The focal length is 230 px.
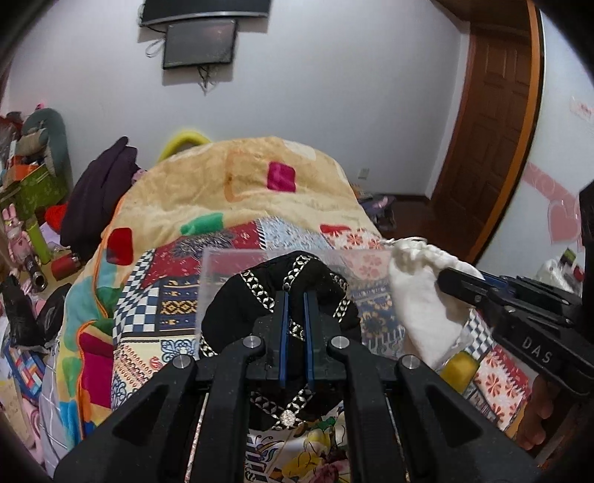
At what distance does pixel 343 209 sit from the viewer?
0.642 metres

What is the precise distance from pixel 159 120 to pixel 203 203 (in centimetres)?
97.2

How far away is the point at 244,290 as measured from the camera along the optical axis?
13.2cm

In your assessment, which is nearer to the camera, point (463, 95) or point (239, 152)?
point (239, 152)

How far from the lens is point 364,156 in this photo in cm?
162.3

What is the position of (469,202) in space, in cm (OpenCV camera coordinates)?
(147.0, -32.0, 152.7)

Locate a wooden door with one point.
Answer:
[493,130]

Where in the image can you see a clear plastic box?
[237,260]

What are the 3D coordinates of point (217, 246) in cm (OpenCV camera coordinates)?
(-12.7, 1.1, 34.7)

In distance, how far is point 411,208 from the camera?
194.2cm

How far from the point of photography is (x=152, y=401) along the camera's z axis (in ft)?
0.148

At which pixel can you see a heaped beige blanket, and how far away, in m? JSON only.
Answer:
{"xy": [259, 178], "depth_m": 0.593}

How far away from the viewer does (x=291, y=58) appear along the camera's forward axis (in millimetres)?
1039

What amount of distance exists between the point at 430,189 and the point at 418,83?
107.6cm

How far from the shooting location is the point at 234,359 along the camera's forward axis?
0.070 metres

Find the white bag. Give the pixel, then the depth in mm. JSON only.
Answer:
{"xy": [419, 297], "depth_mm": 161}

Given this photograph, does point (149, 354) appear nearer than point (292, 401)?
No

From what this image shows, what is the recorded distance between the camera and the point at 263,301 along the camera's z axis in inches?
4.89

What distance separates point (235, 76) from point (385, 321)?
136.8cm

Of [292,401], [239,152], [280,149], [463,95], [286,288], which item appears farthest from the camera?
[463,95]

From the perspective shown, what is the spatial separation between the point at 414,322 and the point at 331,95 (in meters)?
1.491
